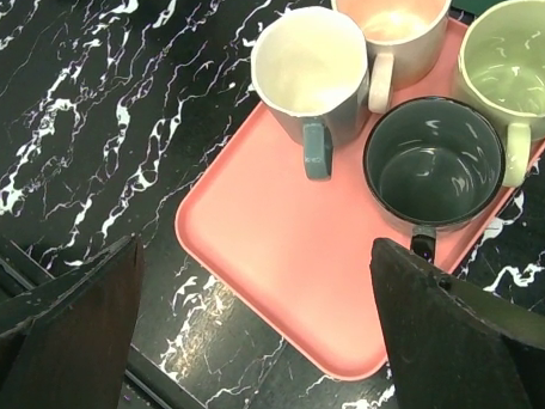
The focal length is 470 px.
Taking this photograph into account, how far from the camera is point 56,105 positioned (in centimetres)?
50.7

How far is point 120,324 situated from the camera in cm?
12.5

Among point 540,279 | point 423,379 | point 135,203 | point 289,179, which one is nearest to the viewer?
point 423,379

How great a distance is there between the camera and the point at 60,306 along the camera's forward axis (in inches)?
3.56

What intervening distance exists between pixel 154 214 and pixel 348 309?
20.1 centimetres

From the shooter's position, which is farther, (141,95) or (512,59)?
(141,95)

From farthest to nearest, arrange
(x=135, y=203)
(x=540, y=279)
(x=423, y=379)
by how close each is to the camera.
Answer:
(x=135, y=203) > (x=540, y=279) > (x=423, y=379)

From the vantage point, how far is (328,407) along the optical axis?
0.376 metres

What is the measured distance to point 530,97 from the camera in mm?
377

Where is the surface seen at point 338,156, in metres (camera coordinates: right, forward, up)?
(0.058, 0.413, 0.043)

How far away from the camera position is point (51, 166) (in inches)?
19.29

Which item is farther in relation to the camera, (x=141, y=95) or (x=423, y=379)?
(x=141, y=95)

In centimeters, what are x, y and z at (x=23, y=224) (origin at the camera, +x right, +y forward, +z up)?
(-26.2, 48.3, -2.1)

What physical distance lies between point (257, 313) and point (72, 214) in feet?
0.729

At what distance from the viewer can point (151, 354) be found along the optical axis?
1.377 feet

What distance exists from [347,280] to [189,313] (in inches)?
5.63

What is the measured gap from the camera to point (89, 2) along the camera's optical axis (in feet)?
1.732

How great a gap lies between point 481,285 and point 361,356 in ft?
0.356

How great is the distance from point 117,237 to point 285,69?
9.49 inches

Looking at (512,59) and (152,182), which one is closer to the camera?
(512,59)

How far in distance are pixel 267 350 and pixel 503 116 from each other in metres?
0.255

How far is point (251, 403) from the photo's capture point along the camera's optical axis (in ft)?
1.281

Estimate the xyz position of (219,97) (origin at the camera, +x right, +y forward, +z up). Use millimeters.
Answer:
(-53, 459, 106)
